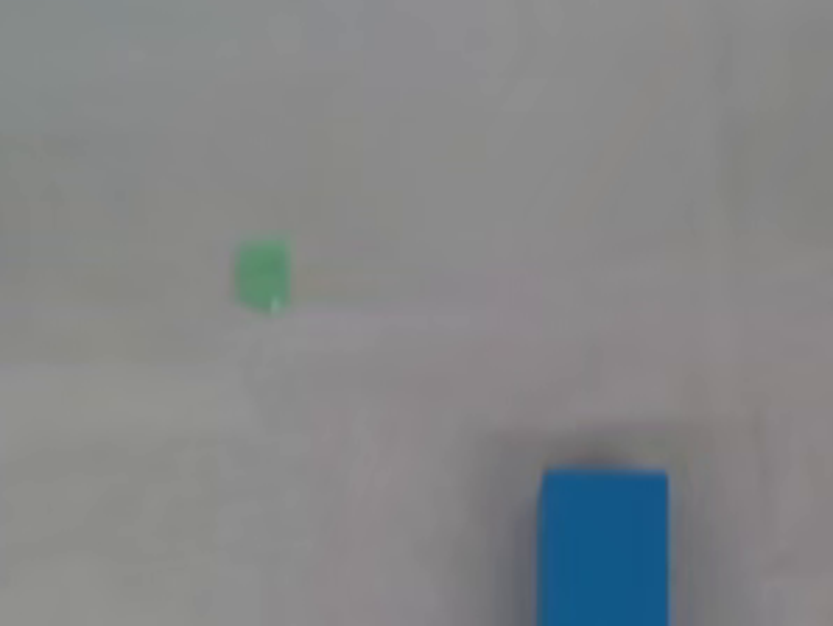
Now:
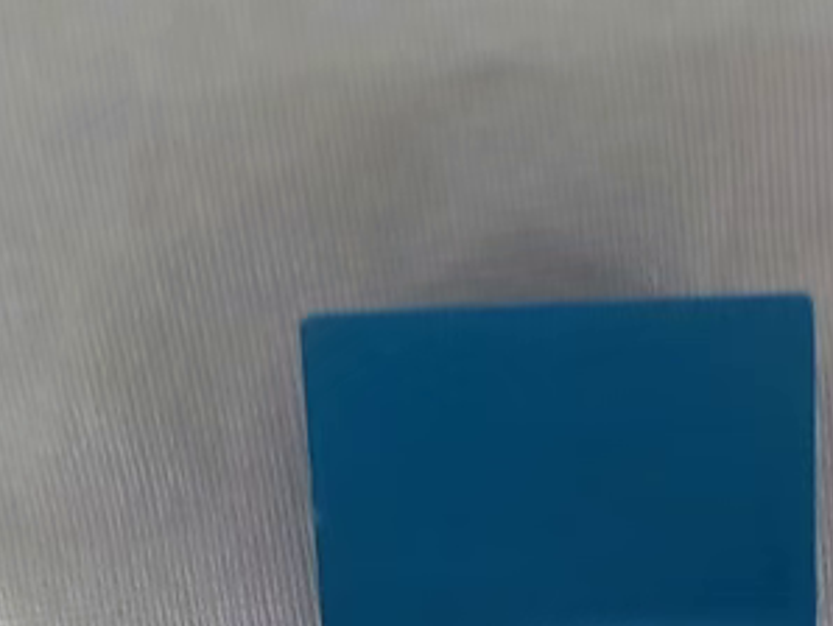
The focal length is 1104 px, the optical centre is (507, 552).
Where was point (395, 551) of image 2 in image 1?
[563, 531]
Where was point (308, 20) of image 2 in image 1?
[535, 408]
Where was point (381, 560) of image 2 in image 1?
[559, 533]
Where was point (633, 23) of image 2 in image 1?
[629, 414]
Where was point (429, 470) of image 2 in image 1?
[572, 512]
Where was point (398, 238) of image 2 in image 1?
[556, 469]
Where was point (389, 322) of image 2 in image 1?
[565, 477]
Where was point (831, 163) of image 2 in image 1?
[687, 456]
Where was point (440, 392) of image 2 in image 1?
[576, 494]
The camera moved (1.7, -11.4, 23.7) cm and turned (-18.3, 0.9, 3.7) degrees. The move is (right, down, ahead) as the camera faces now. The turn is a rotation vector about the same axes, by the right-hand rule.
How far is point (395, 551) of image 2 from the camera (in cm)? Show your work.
In image 1: (563, 531)
Lens distortion: small
Without the rotation = (563, 531) rotated by (18.3, -0.9, -3.7) degrees = (535, 161)
Disparity in y = 161 - 551 = -390 px
Pixels from centre = 161 - 552 = -391 px
Depth = (focal length * move down - pixels from centre * move ahead) / disparity = (1104 * (-11.4) - (-391) * 23.7) / (-390) = (-12585.6 - (-9266.7)) / (-390) = -3318.9 / (-390) = 8.5 cm
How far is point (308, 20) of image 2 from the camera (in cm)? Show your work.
In image 1: (535, 408)
Lens distortion: small
Without the rotation = (535, 408) rotated by (18.3, -0.9, -3.7) degrees = (497, 19)
Disparity in x = 497 - 308 = 189 px
Pixels from centre = 497 - 507 = -10 px
Depth = (focal length * move right - pixels from centre * move ahead) / disparity = (1104 * 1.7 - (-10) * 23.7) / 189 = (1876.8 - (-237)) / 189 = 2113.8 / 189 = 11.2 cm
